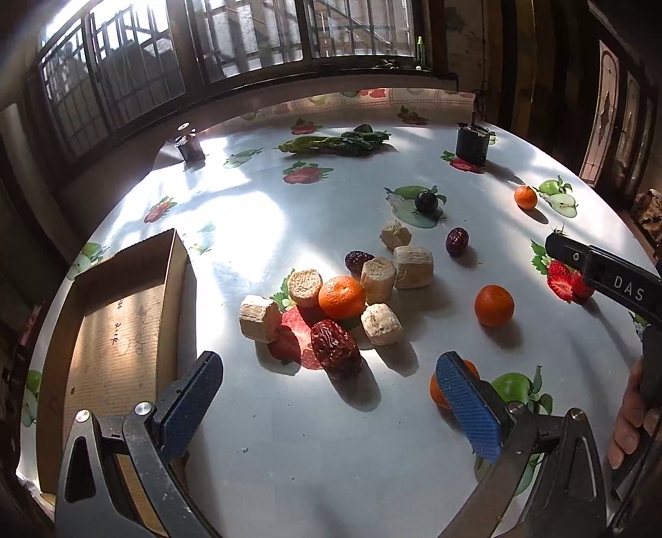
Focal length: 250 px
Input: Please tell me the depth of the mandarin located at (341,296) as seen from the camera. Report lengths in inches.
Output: I'd estimate 6.7 inches.
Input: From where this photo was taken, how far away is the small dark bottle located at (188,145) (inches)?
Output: Roughly 19.2 inches from the viewpoint.
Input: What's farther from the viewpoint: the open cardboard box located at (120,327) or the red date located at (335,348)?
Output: Probably the open cardboard box.
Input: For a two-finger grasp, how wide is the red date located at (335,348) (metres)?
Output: About 0.026 metres across.
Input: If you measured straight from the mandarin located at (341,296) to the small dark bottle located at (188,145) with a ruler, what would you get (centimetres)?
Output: I get 58.1 centimetres.
